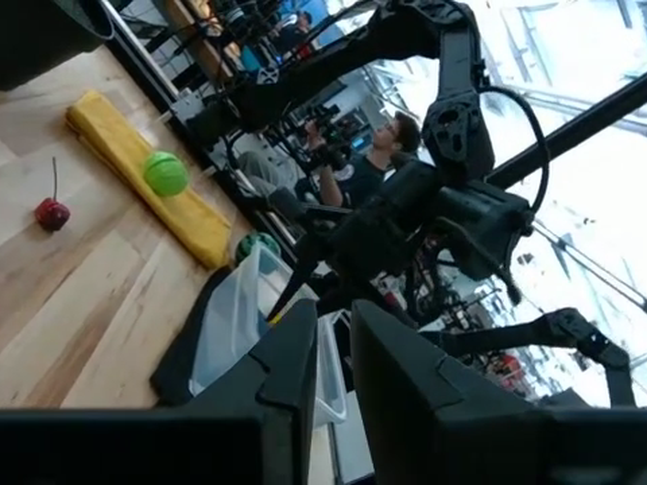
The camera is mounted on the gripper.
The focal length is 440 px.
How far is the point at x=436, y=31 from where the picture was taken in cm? 57.9 centimetres
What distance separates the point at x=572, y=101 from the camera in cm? 380.9 centimetres
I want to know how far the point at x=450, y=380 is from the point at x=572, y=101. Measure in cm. 445.7 centimetres
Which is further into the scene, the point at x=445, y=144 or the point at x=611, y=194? The point at x=611, y=194
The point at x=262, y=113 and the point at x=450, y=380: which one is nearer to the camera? The point at x=450, y=380
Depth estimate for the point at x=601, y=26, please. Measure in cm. 328.6 centimetres
